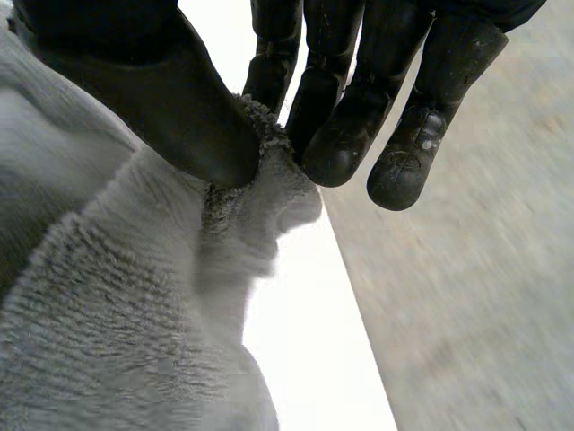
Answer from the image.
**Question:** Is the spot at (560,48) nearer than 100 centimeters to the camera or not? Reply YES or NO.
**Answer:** YES

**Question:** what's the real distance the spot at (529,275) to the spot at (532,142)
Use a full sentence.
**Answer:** The segment joining the spot at (529,275) and the spot at (532,142) has a length of 22 centimeters.

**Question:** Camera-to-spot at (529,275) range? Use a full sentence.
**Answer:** Measured from the camera, the spot at (529,275) is 52 centimeters away.

